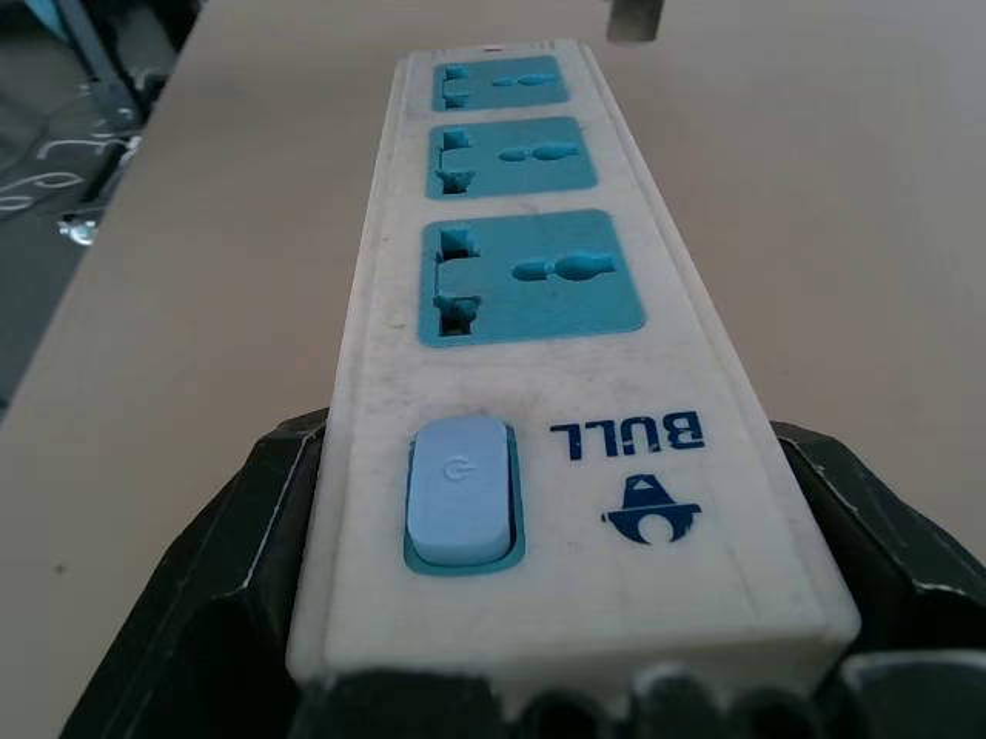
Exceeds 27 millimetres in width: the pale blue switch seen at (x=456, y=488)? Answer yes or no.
No.

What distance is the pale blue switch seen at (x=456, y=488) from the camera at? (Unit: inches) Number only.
2.6

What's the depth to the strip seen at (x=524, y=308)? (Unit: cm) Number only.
9.2

